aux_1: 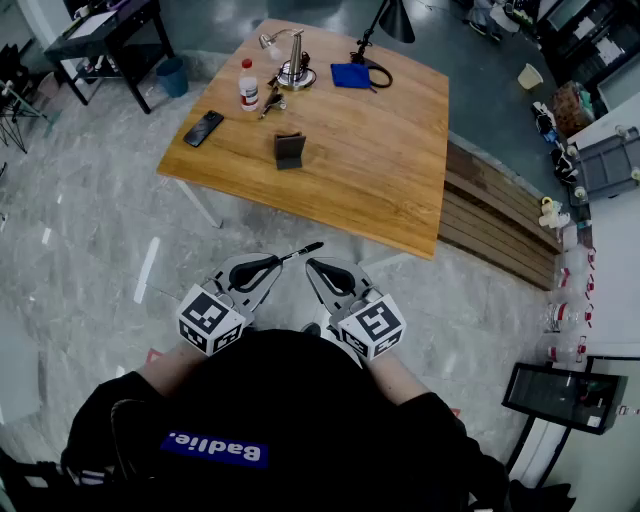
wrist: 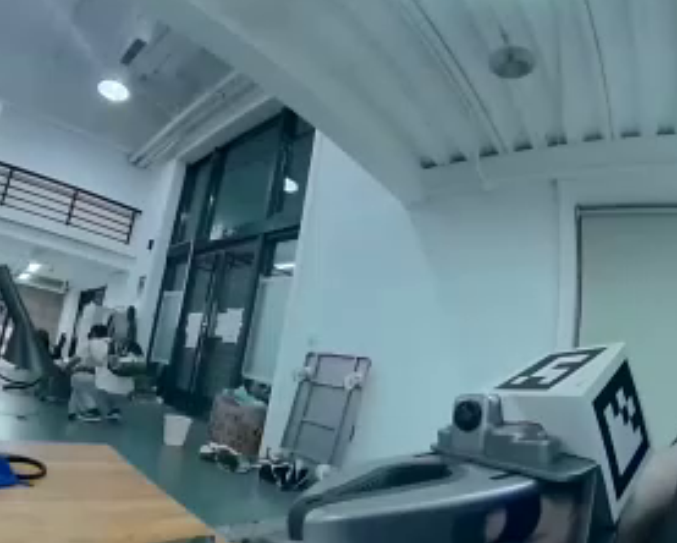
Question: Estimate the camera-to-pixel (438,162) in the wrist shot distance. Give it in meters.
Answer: ~3.02 metres

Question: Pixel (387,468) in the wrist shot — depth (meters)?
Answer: ~0.18 metres

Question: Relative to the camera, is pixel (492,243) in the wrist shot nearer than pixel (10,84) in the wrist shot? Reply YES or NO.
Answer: YES

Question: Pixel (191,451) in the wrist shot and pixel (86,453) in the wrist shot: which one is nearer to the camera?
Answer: Pixel (86,453) in the wrist shot

